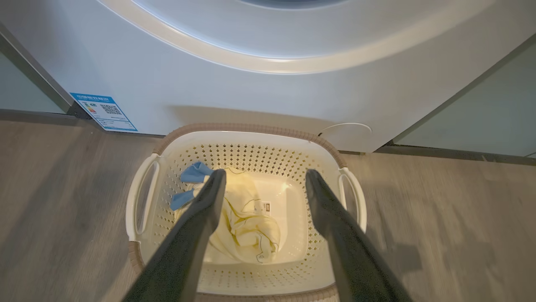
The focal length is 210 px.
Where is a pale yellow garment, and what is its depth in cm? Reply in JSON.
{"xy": [246, 236], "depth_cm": 33.5}
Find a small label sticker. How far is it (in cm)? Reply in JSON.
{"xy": [99, 105], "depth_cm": 33.7}
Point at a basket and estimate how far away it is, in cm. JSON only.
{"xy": [274, 152], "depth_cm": 37.0}
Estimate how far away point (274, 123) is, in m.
0.37
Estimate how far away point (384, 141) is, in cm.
43.0
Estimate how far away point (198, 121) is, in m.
0.37
